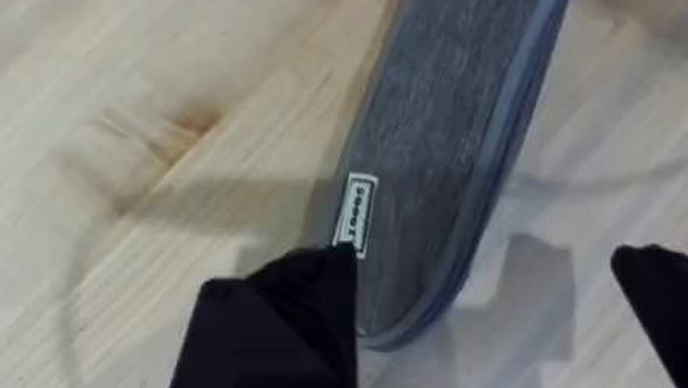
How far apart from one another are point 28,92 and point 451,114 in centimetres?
21.1

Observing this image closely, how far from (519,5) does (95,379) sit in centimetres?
25.9

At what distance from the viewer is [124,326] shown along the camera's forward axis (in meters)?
0.283

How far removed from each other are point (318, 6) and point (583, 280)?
21.0 cm

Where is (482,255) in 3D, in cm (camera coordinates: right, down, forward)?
(7.6, 3.4, 30.7)

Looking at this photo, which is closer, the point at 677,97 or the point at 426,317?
the point at 426,317

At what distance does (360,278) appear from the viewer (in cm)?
25.2

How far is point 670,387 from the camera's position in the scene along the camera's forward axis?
0.313 m

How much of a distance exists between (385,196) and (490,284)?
10.4cm

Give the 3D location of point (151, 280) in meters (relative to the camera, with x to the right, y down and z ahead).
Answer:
(-0.097, 0.044, 0.286)

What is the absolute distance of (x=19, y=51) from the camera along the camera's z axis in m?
0.289

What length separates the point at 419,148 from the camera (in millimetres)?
229

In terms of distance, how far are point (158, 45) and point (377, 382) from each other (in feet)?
0.686

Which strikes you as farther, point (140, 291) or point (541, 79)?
point (140, 291)

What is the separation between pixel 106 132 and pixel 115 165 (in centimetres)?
1.7

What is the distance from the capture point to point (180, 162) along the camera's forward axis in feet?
0.961

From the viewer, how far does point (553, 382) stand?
305mm

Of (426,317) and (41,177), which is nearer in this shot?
(426,317)

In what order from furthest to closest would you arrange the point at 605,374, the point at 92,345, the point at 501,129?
the point at 605,374
the point at 92,345
the point at 501,129

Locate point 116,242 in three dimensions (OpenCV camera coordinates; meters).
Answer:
(-0.114, 0.025, 0.286)

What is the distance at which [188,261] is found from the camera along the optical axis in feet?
0.948

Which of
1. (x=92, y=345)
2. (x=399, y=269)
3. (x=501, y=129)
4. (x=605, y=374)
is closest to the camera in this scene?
(x=501, y=129)

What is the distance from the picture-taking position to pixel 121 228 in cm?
28.7
